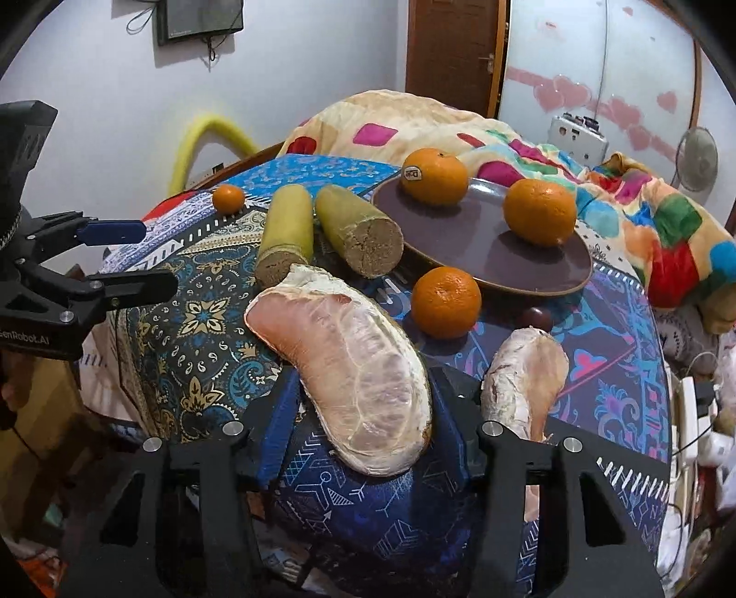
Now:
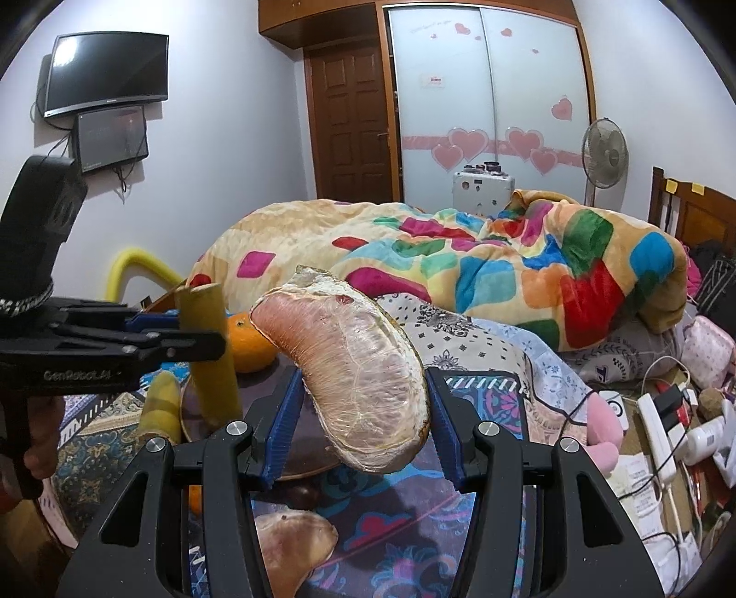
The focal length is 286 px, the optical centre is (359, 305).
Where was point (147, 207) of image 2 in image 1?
[235, 77]
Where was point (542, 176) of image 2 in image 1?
[633, 151]
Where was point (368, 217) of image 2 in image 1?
[480, 126]
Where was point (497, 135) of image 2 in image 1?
[600, 97]
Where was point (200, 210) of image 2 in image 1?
[289, 88]
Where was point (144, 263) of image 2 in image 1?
[222, 131]
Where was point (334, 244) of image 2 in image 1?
[458, 136]
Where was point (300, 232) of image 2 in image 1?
[418, 119]
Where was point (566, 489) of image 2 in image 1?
on the gripper
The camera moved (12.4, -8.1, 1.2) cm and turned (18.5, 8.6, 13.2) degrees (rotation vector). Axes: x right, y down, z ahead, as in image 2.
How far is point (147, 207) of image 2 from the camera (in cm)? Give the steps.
In image 1: (235, 77)
Lens distortion: too large to triangulate
Depth ≈ 108.1 cm
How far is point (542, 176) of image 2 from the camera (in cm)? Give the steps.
In image 1: (633, 151)
Lens distortion: too large to triangulate
Depth ≈ 154.8 cm
